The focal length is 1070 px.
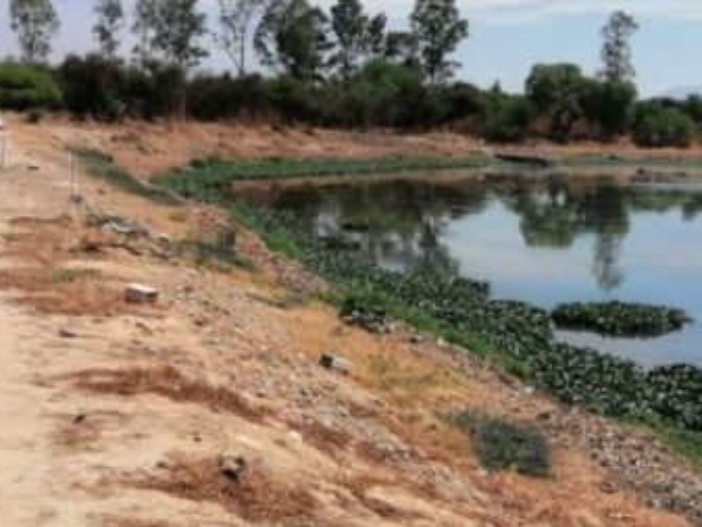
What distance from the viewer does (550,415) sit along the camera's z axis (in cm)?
1478

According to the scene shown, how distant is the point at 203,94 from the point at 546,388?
6276 centimetres

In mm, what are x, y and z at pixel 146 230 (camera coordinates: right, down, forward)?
(-3997, -671, 21832)

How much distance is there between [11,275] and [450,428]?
606 centimetres

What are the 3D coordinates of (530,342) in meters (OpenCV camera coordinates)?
(3.46, 1.53, 20.46)

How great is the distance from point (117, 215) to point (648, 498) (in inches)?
603

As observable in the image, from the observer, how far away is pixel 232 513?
738 centimetres

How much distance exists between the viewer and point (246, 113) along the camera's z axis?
78.5m

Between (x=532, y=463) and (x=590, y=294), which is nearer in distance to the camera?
(x=532, y=463)

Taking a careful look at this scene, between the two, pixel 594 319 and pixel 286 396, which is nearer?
pixel 286 396

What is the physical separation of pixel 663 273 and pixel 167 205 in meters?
15.0

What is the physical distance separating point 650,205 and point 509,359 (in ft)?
122

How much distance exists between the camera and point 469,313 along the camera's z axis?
75.0ft

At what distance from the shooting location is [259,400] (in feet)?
34.8

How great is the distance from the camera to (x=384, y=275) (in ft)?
90.2

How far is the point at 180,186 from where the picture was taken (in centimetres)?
4691

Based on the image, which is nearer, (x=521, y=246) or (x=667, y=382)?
(x=667, y=382)

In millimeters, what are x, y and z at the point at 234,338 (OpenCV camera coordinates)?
(-1389, 904, 13279)

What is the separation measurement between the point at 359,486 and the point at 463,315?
1387cm

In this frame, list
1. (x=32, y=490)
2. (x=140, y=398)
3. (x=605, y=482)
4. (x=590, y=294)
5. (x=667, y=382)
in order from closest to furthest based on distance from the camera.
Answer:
1. (x=32, y=490)
2. (x=140, y=398)
3. (x=605, y=482)
4. (x=667, y=382)
5. (x=590, y=294)

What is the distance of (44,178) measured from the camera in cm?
3021

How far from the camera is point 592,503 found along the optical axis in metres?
11.2

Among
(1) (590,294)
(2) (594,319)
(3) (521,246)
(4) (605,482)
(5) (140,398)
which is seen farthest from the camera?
(3) (521,246)
